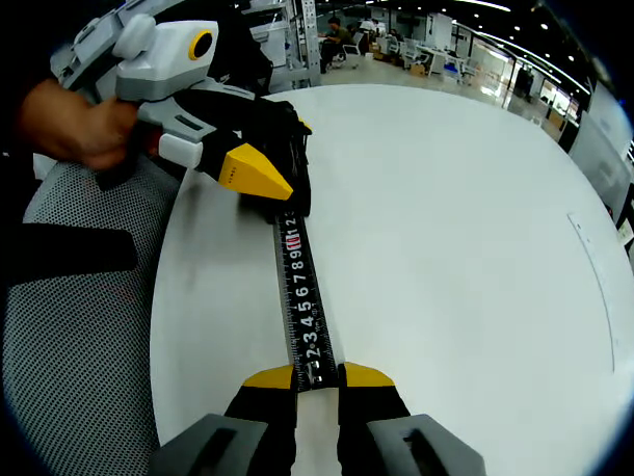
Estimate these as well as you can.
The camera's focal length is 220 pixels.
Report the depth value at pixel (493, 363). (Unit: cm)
10.4
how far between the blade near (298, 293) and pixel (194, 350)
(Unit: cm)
9.6
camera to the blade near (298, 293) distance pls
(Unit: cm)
12.4
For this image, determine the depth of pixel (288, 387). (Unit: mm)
74
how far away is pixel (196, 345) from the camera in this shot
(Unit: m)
0.133
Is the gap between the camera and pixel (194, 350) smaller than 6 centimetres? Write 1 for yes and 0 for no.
0
